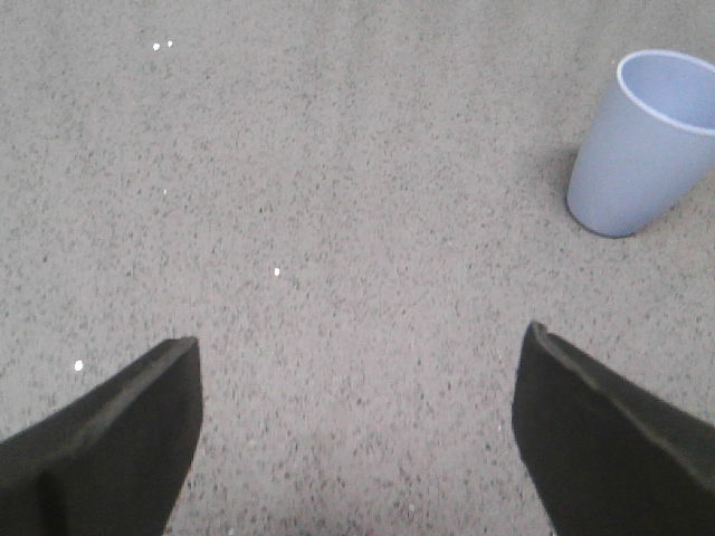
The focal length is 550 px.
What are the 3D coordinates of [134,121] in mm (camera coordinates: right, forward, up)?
(-163, 401, 89)

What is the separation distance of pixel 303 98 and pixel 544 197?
0.201m

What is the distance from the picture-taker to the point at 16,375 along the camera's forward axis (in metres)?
0.276

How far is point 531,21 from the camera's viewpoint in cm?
55.7

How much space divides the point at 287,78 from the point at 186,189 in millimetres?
145

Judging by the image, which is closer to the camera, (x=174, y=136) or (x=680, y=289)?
(x=680, y=289)

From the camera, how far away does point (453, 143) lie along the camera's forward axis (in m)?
0.425

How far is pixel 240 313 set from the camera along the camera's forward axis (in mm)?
311

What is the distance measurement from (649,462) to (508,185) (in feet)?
1.132

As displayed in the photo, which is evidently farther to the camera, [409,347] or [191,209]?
[191,209]

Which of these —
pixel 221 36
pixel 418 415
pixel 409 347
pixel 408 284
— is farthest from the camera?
pixel 221 36

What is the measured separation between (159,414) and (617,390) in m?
0.073

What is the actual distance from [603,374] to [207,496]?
0.216m

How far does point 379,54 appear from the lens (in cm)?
49.1

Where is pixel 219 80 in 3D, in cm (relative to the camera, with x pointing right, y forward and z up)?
(-11.1, 44.1, 13.0)

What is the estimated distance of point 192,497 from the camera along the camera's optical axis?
0.249m

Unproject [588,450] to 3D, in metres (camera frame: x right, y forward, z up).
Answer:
(0.036, 0.086, -0.032)

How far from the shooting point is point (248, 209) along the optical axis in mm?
360

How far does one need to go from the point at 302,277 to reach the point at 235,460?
110mm

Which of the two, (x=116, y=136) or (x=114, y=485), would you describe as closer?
(x=114, y=485)

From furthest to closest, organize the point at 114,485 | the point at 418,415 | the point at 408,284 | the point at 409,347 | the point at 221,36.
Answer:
the point at 221,36 > the point at 408,284 > the point at 409,347 > the point at 418,415 > the point at 114,485

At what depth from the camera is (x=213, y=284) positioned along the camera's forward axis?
0.321m

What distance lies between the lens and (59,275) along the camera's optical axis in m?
0.314
